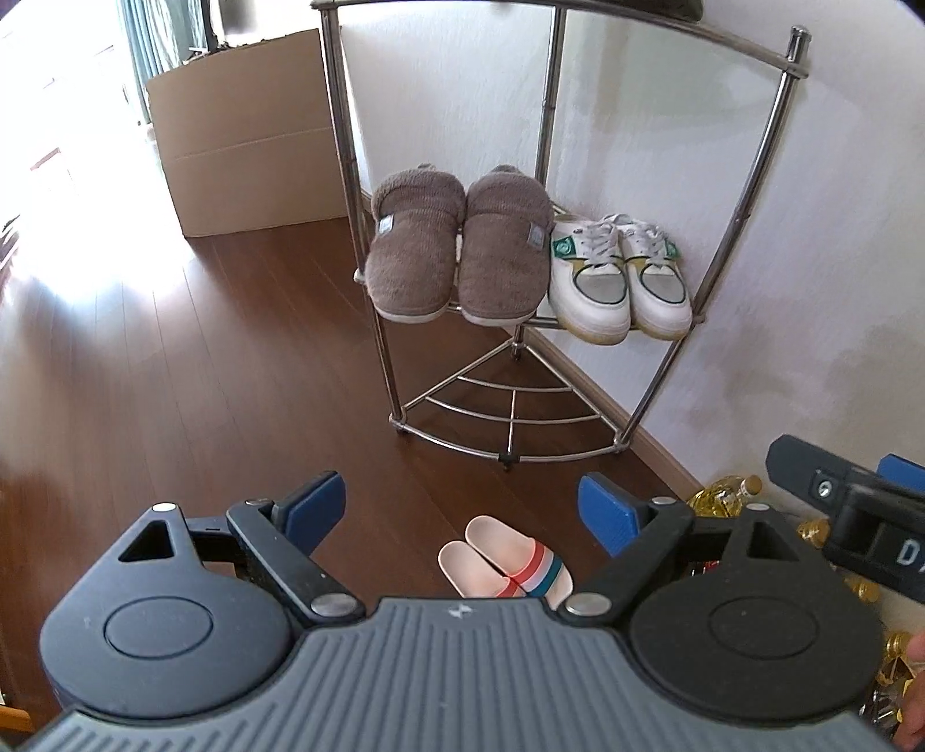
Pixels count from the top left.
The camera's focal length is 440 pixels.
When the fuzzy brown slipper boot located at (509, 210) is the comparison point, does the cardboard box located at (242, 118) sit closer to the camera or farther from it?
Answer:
Farther.
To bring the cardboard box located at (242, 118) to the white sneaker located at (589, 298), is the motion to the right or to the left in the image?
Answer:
Right.
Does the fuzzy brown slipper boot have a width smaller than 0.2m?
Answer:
Yes.
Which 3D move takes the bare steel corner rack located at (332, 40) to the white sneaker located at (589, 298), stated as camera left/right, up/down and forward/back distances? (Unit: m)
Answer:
Right 0.275m / down 0.244m / forward 0.164m.
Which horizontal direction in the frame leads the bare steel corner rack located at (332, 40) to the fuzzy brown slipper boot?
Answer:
Right.
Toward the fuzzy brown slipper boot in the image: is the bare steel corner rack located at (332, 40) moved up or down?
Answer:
Down.
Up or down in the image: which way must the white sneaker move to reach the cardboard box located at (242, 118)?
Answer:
Up.
